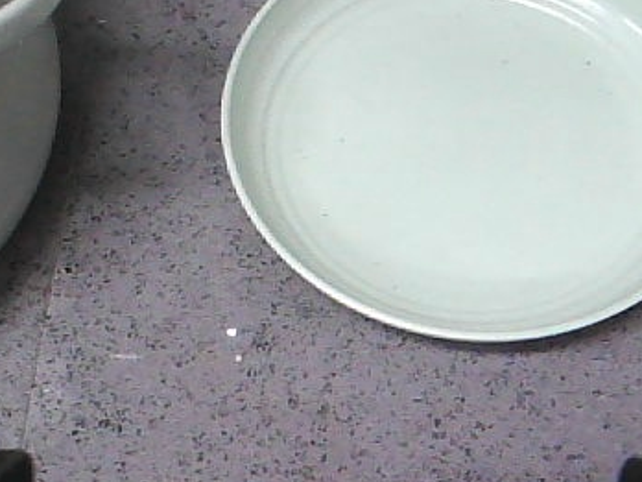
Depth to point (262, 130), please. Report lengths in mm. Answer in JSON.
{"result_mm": 375}

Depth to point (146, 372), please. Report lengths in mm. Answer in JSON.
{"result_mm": 343}

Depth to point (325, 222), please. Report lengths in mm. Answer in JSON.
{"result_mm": 357}

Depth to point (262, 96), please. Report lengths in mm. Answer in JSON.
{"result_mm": 381}

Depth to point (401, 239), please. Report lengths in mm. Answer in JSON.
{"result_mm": 354}

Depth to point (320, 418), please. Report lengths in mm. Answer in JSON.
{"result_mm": 331}

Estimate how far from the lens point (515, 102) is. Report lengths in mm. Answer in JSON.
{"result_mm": 381}

